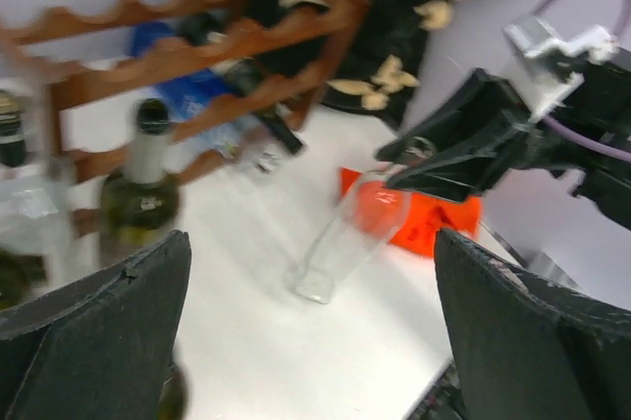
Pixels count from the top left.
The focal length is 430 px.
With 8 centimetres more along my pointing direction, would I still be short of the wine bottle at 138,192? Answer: Yes.
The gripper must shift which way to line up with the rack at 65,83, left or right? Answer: I'm going with left.
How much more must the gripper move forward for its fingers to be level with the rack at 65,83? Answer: About 18.4 centimetres along the axis.
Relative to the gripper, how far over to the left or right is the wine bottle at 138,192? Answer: Probably 13.9 centimetres to the left.
